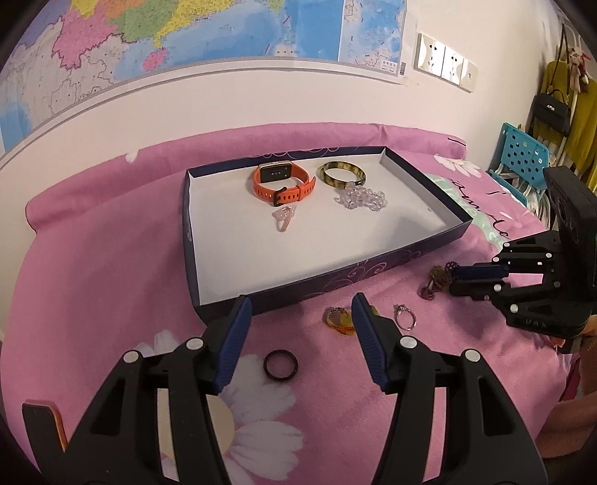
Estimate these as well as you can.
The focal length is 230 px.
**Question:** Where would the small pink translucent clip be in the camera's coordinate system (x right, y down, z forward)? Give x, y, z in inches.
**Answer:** -0.7, -1.0, 9.1

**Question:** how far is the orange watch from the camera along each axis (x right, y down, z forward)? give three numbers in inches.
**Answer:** -1.1, -3.3, 10.6

